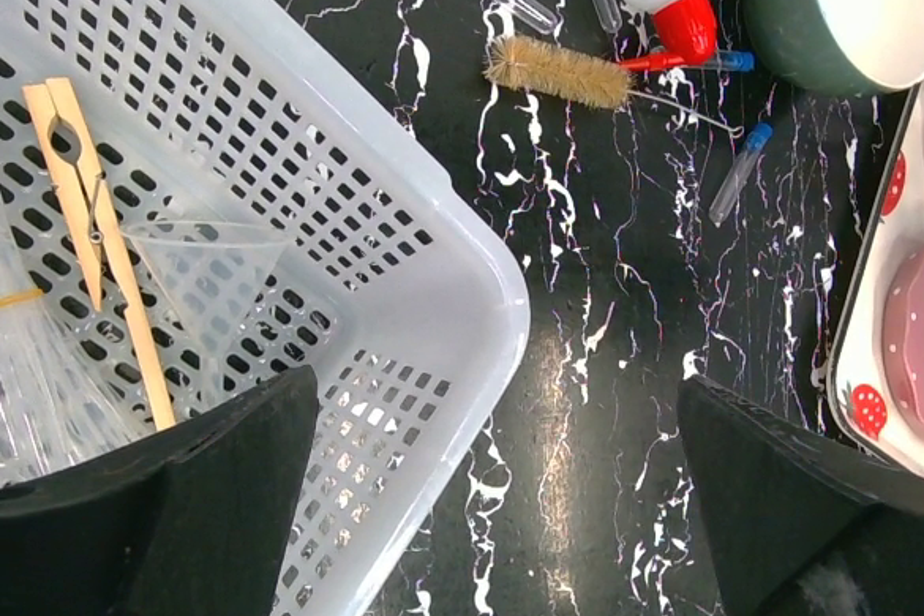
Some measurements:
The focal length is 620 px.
Suppose the gripper doesn't move. Would the red cap at (686,24) need to move left to come in line with it? Yes.
Using the tan bristle brush at (525,63) as the anchor, say whether the red cap at (686,24) is right or left of it in the image. Right.
With the tan bristle brush at (525,63) as the destination, does the white basket at (218,111) travel closer to the camera or farther from the camera? Farther.
Right or left: which way would the white basket at (218,111) need to move to be horizontally centred in the frame? Right.
Camera-relative depth: does the red cap at (686,24) move closer or farther to get to the white basket at (218,111)? Closer.
